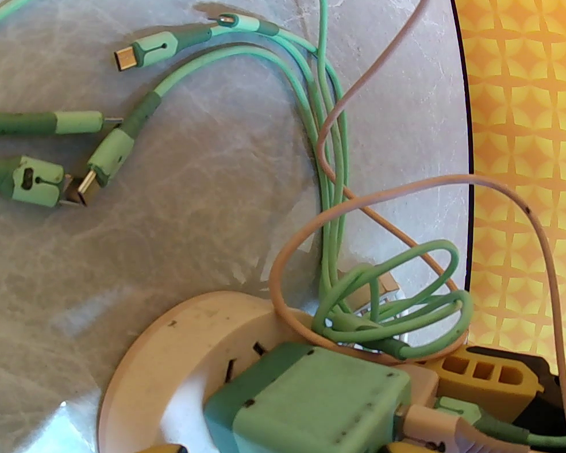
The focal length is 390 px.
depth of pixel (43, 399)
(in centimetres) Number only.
8.4
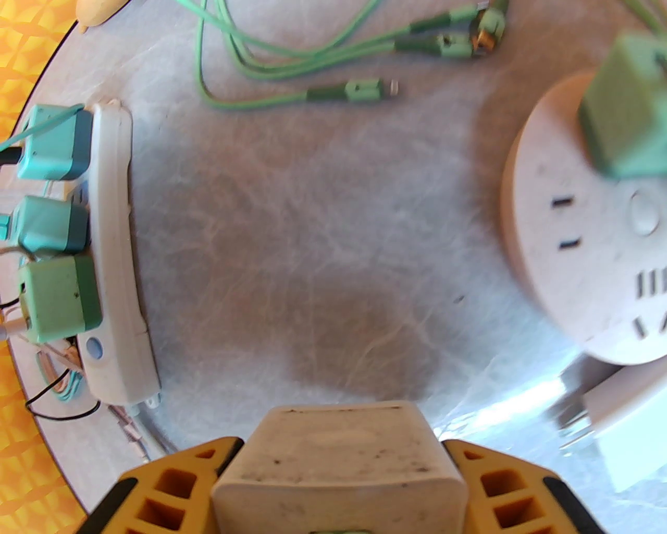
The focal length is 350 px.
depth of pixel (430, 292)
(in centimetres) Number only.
13.0
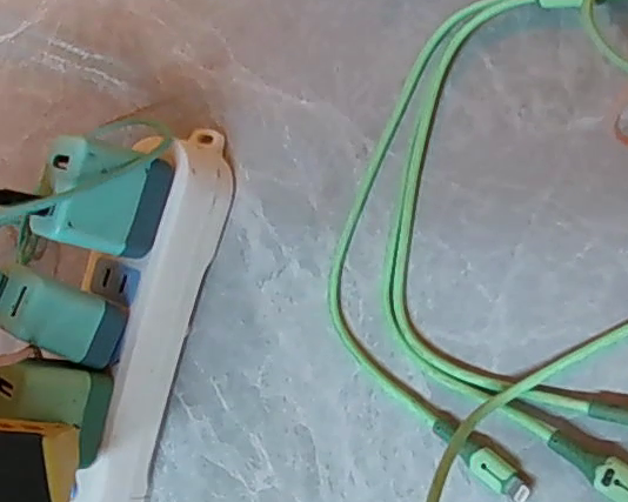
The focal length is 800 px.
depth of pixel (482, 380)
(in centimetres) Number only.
24.4
